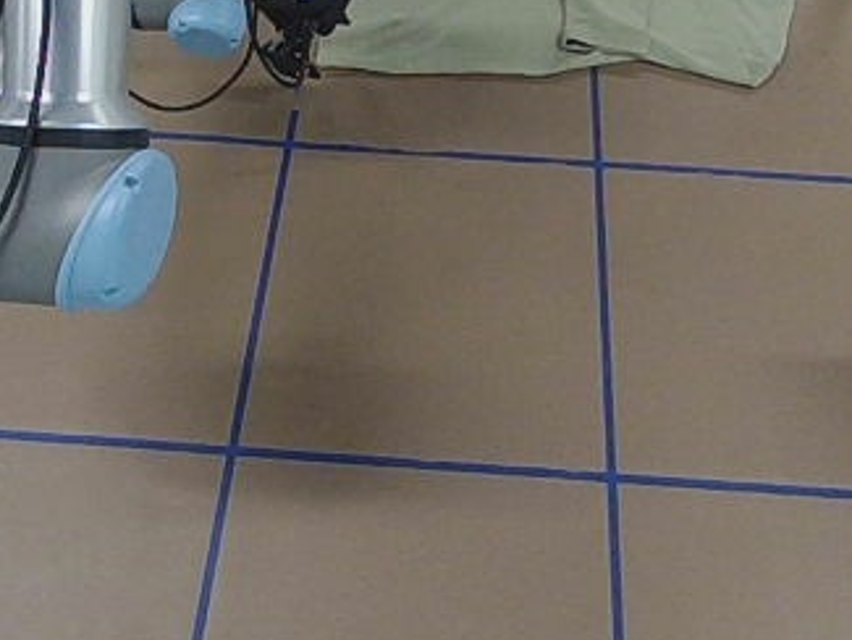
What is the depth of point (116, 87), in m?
0.677
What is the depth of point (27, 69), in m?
0.653
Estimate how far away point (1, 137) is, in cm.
64.5
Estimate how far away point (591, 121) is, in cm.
127.1
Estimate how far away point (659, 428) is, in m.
1.034
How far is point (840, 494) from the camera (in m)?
0.995
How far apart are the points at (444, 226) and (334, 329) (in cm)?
18.8
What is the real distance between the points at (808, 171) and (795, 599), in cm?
52.6
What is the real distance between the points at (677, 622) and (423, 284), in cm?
43.8
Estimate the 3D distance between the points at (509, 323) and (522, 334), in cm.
1.9
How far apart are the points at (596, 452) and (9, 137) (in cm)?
67.2
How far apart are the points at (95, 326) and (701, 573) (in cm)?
69.8
